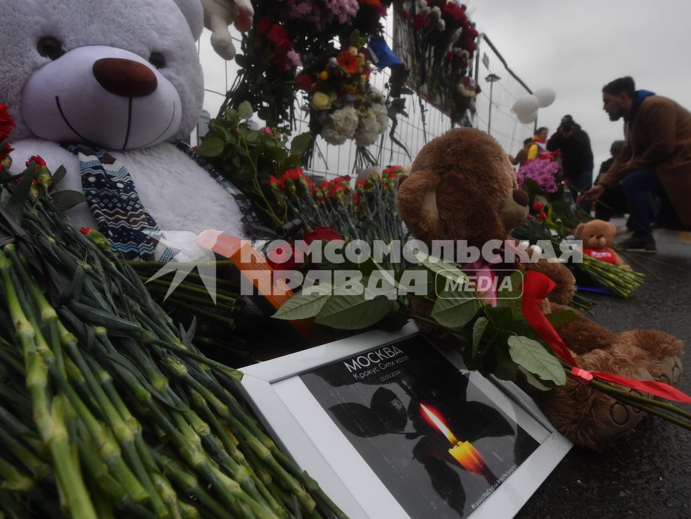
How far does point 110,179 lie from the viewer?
1039mm

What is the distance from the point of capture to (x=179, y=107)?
1195mm

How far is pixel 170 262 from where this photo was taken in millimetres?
860

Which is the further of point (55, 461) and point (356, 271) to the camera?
point (356, 271)

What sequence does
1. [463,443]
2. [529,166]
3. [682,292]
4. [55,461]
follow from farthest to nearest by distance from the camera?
1. [529,166]
2. [682,292]
3. [463,443]
4. [55,461]

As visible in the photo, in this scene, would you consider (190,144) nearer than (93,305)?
No

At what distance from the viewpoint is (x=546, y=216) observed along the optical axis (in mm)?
2382

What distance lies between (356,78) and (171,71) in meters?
1.21

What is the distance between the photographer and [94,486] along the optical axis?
0.37 meters

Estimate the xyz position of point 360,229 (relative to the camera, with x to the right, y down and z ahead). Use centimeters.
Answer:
(5, -9, 148)

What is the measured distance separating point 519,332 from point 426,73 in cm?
300

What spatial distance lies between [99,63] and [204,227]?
40cm

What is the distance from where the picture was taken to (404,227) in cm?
167

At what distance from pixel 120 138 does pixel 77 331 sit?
0.74 meters

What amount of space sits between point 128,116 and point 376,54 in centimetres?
177

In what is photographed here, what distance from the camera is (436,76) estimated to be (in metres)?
3.44

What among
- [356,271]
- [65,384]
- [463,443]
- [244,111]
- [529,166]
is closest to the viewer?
[65,384]

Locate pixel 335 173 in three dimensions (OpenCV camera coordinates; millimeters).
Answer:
(-51, -500, 2765)

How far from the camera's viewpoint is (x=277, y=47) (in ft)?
6.20

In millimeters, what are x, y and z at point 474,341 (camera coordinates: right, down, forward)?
(199, 126, 714)

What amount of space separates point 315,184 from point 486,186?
792 millimetres

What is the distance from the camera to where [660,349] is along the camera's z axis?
0.92 meters
